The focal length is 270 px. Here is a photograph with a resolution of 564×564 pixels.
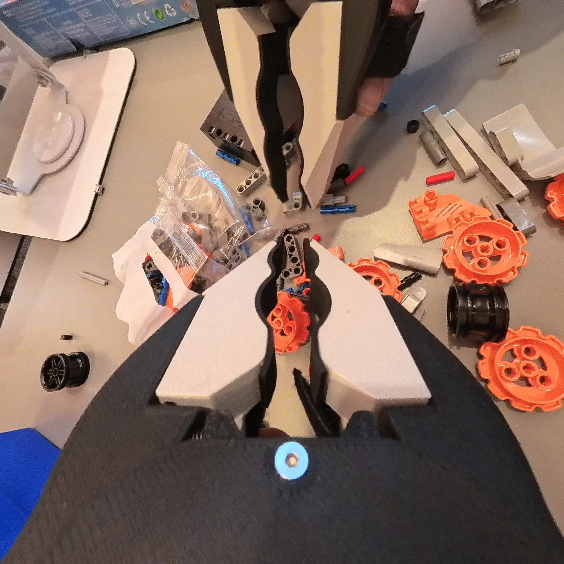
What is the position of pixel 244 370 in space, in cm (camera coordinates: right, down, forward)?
(-0.9, 2.2, 7.1)

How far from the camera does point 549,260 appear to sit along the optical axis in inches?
5.55

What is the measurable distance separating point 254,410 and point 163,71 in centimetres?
33.4

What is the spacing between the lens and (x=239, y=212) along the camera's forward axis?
19.7cm

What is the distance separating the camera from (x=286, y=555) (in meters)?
0.041

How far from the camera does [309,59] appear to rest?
11.4cm

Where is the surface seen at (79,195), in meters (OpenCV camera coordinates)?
(-0.211, -0.092, 0.291)

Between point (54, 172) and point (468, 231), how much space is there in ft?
1.322

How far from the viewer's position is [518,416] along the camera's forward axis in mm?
138

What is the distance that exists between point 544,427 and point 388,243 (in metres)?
0.123

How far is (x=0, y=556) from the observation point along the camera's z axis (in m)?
0.153

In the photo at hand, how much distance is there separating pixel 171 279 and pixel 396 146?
6.96 inches

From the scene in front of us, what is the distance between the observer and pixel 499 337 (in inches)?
4.97

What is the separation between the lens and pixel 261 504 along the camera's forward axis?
4.6 cm

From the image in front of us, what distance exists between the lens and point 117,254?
0.752ft

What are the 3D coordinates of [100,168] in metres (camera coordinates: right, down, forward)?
(-0.187, -0.119, 0.285)

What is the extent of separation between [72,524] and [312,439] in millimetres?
40

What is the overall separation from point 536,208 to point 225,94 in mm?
226
